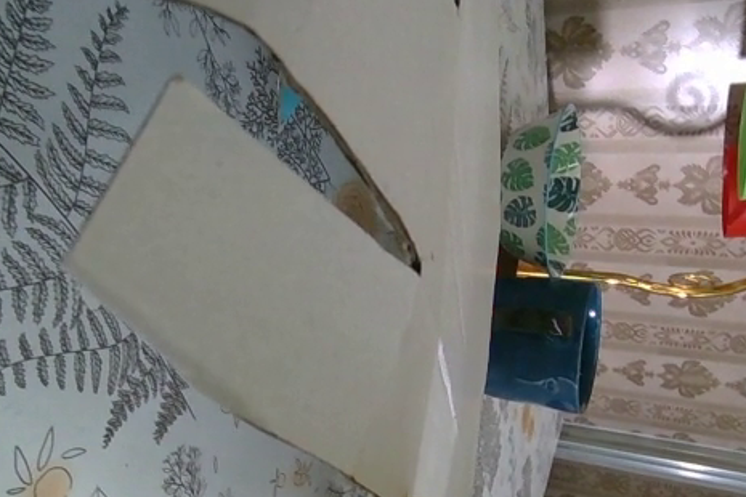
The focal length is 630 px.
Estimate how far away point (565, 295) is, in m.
0.397
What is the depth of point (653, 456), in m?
0.874
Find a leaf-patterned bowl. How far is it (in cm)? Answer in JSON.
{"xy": [541, 164], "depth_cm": 39.6}
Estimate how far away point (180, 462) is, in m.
0.195
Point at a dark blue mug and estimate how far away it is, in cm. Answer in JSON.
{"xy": [544, 332], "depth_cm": 38.6}
